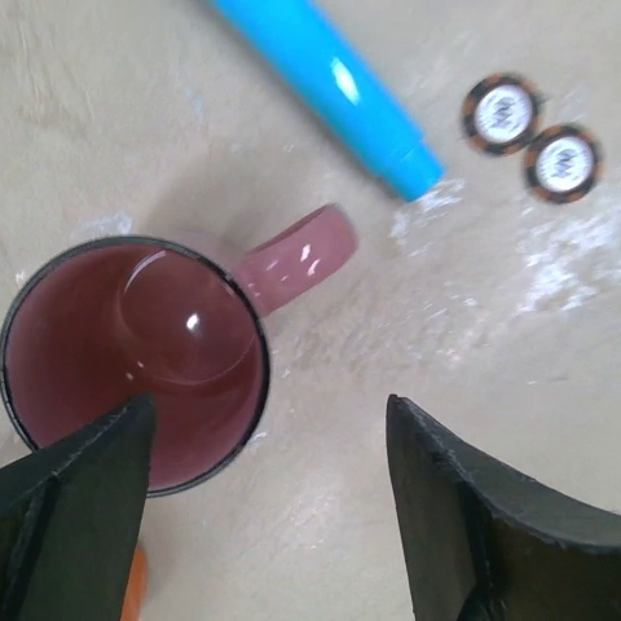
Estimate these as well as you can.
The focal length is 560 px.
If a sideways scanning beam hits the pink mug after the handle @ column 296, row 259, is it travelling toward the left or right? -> left
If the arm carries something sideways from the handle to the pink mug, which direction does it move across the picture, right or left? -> left
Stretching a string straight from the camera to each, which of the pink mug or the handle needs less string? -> the handle
